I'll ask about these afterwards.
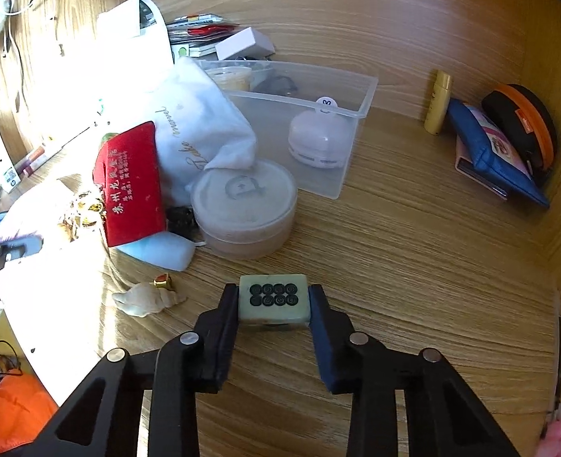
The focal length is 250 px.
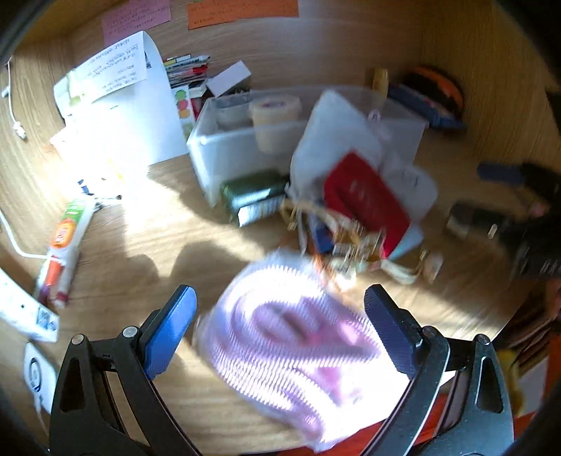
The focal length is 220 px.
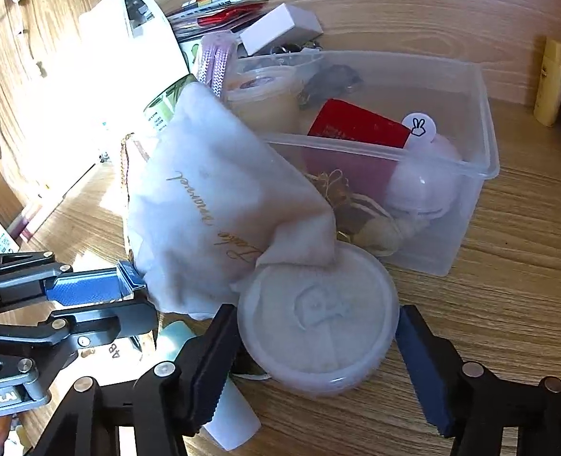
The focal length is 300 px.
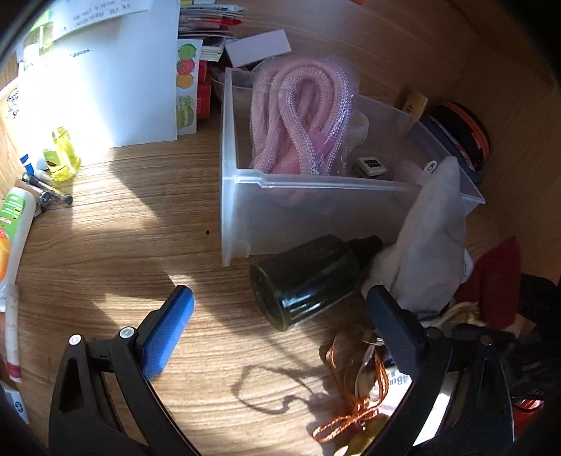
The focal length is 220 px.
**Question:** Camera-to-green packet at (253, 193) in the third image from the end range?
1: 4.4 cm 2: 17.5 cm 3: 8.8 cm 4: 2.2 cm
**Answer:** 2

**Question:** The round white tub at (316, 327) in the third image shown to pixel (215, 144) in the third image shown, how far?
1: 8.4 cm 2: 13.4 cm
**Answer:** 1

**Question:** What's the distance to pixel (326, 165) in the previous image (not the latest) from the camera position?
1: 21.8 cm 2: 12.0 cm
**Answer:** 2

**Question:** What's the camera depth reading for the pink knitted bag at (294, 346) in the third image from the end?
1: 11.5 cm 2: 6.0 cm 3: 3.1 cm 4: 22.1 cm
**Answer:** 1

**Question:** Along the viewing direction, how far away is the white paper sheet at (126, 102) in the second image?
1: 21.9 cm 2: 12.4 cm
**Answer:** 1

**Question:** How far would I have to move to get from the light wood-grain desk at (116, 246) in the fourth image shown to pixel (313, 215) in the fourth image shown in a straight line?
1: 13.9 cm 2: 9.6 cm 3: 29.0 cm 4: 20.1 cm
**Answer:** 1

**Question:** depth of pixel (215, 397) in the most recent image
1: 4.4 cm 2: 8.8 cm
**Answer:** 2

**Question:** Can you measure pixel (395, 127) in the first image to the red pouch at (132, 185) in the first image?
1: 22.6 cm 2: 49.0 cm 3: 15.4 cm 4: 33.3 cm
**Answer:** 4

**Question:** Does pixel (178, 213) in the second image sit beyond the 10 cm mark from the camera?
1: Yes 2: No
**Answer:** 1

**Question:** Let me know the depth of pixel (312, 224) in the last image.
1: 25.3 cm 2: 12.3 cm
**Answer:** 2

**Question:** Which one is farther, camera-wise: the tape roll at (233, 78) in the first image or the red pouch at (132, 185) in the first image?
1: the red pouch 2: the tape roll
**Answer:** 2

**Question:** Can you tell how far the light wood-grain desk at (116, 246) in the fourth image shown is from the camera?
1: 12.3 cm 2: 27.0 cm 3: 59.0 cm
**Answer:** 1

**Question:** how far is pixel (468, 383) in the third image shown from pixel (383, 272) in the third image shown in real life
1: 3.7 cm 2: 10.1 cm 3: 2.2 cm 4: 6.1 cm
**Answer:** 4

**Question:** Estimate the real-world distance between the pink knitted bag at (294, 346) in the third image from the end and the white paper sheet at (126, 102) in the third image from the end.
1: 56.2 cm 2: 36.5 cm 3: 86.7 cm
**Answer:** 2

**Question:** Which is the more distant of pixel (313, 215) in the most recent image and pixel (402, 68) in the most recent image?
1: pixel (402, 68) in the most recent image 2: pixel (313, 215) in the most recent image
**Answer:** 1

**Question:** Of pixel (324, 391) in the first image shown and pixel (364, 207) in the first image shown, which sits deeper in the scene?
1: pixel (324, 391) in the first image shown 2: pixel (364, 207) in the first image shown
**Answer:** 2

